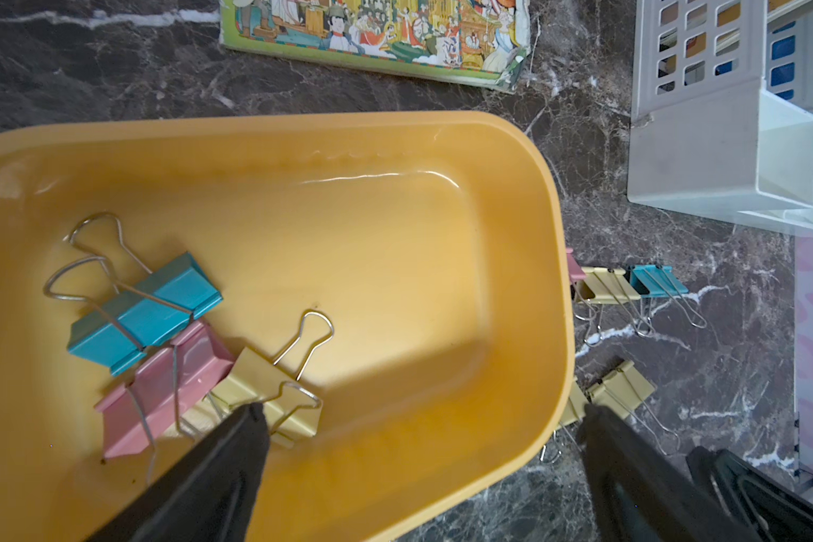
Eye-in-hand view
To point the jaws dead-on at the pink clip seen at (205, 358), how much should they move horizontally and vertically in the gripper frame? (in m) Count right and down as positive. [-0.09, 0.03]
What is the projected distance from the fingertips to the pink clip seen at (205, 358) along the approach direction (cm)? 5
